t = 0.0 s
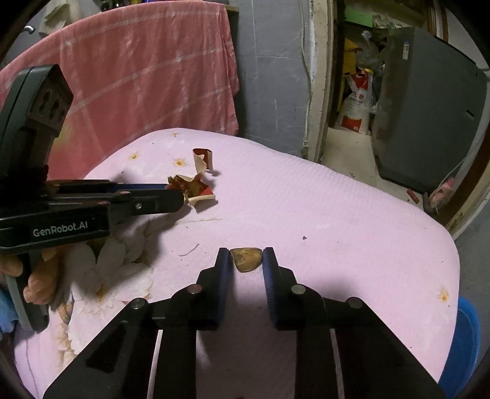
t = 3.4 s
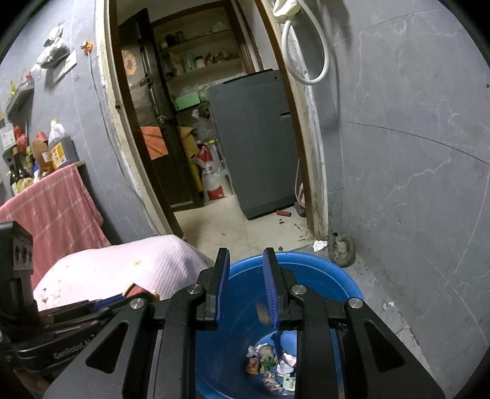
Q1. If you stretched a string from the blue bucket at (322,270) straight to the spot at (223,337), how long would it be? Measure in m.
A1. 0.232 m.

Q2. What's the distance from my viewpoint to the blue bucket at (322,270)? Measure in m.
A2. 0.273 m.

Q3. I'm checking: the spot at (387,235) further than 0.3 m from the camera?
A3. Yes.

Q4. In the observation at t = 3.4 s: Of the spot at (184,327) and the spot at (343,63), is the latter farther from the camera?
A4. Yes.

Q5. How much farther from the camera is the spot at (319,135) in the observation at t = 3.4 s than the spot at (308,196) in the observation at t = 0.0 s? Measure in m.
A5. 0.508 m.

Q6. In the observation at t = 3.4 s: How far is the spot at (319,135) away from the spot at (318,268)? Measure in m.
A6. 0.559 m.

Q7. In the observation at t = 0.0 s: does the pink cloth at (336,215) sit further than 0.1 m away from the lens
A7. Yes.

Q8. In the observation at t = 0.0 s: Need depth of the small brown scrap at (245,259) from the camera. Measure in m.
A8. 0.115 m.

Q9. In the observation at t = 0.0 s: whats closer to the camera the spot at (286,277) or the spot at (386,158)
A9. The spot at (286,277).

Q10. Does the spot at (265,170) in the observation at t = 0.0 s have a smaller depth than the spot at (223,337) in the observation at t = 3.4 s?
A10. Yes.

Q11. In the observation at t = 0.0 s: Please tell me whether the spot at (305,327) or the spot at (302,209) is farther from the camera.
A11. The spot at (302,209).

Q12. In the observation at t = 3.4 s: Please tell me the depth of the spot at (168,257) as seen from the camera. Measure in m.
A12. 0.273 m.

